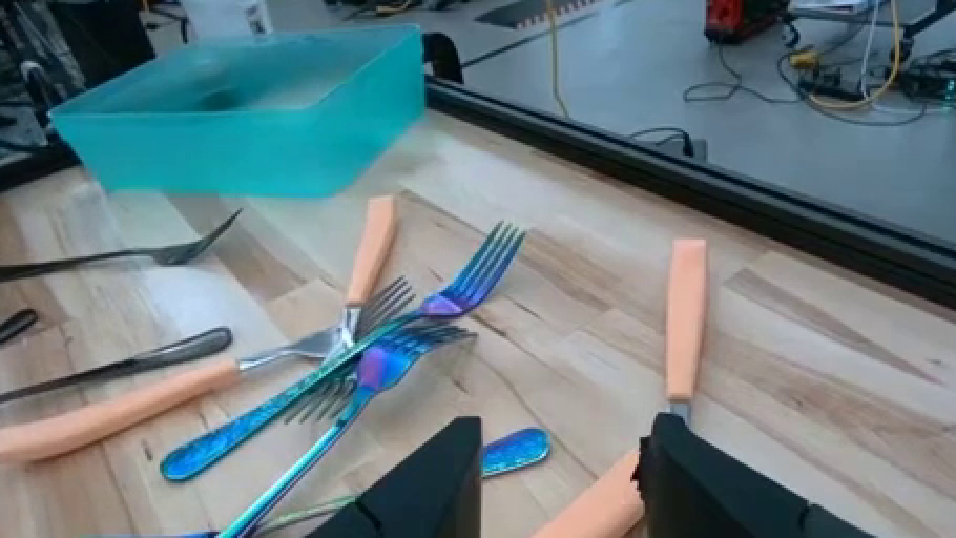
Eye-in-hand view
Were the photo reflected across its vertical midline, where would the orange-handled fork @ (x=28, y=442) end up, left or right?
right
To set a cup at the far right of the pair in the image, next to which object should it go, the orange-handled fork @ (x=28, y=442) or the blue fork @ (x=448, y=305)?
the blue fork
